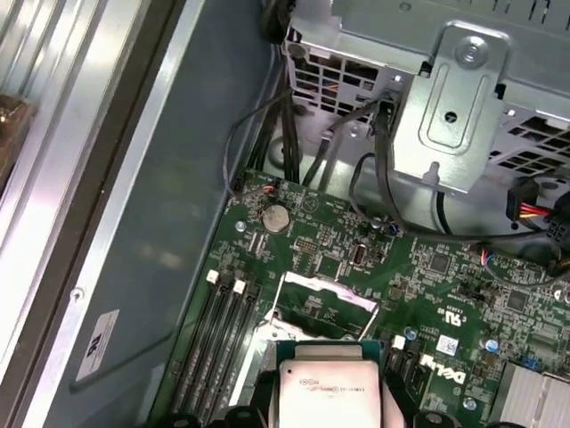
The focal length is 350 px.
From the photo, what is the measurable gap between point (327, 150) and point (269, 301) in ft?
0.405

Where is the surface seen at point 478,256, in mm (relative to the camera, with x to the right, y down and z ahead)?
(142, 27, 255)

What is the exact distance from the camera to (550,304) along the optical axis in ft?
0.823

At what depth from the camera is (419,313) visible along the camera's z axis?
0.255m

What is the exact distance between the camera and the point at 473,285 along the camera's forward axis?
254 millimetres

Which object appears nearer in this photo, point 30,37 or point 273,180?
point 273,180

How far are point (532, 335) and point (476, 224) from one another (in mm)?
87

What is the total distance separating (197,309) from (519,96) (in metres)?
0.240

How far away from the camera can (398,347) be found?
251mm

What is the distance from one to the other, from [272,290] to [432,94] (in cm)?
16.5

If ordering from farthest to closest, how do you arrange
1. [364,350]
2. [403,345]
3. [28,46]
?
[28,46] → [403,345] → [364,350]

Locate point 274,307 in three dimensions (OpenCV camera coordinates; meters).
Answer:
(-0.007, 0.064, 0.258)

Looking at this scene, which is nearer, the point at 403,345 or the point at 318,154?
the point at 403,345

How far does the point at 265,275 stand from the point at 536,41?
21.1cm

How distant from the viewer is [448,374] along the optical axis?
0.824 ft

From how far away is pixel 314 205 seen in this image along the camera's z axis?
0.263 m

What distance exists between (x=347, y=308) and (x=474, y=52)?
177 millimetres

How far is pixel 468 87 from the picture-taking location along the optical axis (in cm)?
18.1

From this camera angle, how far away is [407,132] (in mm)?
181

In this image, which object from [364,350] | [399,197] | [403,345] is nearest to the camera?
[364,350]

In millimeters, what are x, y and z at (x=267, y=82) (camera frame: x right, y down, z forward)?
(-12, -105, 272)

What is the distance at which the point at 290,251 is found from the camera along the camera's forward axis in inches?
10.29

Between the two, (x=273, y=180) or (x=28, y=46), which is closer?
(x=273, y=180)
